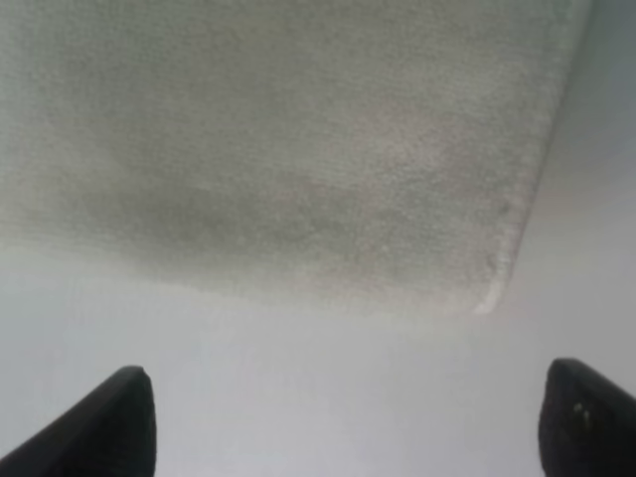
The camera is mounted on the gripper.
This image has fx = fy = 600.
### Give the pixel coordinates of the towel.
[299, 149]

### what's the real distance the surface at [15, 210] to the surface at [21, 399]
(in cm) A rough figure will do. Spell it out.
Five centimetres

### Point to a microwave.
Not in view

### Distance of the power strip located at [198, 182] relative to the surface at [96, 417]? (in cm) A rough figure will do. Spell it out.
Not in frame

